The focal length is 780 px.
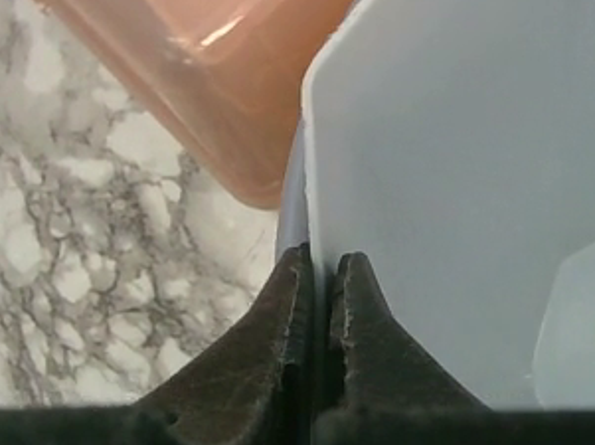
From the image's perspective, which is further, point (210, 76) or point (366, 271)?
point (210, 76)

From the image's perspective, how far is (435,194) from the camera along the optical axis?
0.621 feet

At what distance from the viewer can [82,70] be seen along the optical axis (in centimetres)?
52.9

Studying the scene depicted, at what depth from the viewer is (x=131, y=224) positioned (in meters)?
0.489

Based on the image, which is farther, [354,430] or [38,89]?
[38,89]

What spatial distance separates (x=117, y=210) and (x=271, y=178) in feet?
0.629

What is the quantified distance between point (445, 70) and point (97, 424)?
152 mm

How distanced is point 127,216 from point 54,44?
5.63 inches

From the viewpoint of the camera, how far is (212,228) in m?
0.473

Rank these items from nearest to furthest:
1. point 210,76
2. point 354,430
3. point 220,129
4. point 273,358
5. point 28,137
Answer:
point 354,430 → point 273,358 → point 210,76 → point 220,129 → point 28,137

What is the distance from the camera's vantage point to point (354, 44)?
0.506 ft

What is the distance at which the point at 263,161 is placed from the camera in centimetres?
31.9

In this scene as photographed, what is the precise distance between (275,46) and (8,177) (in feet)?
1.011

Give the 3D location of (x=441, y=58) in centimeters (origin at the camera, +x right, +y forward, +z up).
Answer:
(3.3, 17.3, 3.7)

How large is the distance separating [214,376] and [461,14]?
11.4 centimetres

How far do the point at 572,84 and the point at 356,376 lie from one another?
15.0cm

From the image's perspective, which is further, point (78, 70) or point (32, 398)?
point (78, 70)

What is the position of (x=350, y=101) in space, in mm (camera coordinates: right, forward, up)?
(11, 158, 25)

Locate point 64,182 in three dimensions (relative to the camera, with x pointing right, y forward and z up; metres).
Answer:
(-0.149, 0.510, 0.026)

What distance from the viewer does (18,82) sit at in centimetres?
54.1

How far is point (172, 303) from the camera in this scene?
0.468 metres

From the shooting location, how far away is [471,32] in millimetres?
175

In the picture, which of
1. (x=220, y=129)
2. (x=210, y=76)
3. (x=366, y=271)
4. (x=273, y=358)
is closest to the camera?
(x=273, y=358)
